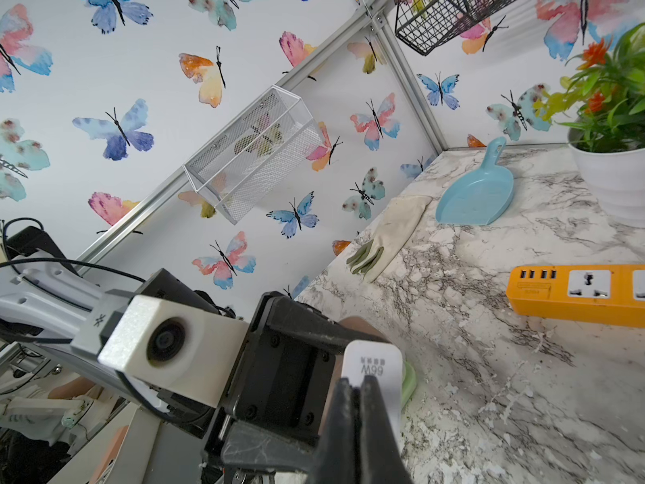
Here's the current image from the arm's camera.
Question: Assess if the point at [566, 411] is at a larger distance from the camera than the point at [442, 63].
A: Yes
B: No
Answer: B: No

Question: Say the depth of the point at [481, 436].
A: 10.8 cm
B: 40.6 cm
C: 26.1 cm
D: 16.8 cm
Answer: C: 26.1 cm

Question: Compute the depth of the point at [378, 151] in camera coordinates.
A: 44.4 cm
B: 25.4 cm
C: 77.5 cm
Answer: C: 77.5 cm

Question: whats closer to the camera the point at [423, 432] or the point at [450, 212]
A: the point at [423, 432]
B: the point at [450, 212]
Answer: A: the point at [423, 432]

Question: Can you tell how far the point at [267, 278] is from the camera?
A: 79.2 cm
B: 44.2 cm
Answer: A: 79.2 cm

